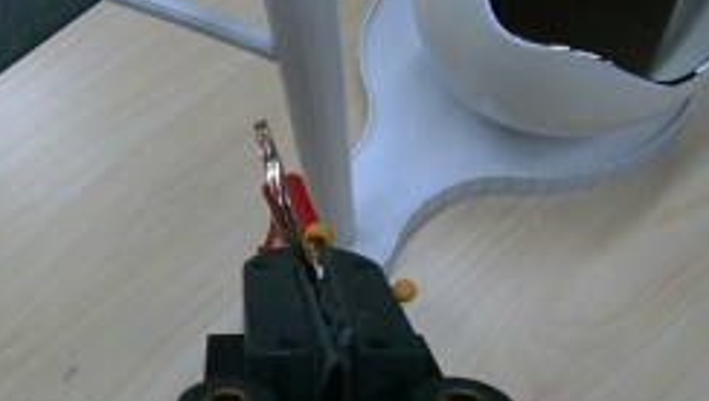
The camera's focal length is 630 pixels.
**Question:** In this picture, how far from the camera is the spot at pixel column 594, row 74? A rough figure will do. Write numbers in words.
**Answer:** two hundred fifty-three millimetres

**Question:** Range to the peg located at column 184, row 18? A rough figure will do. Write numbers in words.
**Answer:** one hundred seventy-seven millimetres

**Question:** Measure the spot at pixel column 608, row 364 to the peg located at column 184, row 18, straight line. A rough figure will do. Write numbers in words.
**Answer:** two hundred twenty millimetres

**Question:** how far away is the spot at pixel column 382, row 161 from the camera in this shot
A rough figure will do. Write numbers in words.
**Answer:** three hundred nineteen millimetres

